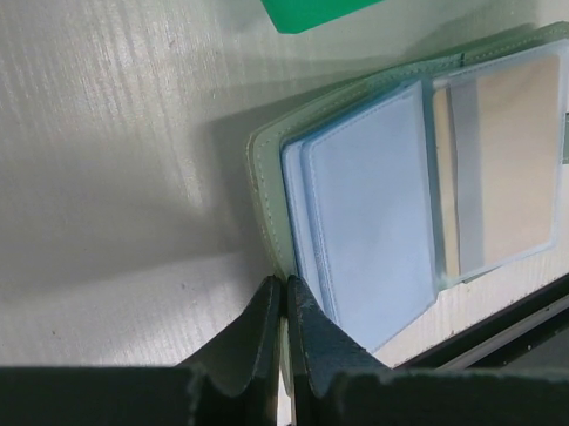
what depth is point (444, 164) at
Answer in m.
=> Approximately 0.159 m.
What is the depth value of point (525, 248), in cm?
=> Approximately 18.6 cm.
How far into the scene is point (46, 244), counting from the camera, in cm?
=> Approximately 12.9 cm.
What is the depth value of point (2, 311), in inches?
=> Approximately 5.1 in.
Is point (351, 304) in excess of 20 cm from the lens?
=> No.
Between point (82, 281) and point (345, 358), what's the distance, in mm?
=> Approximately 92 mm.
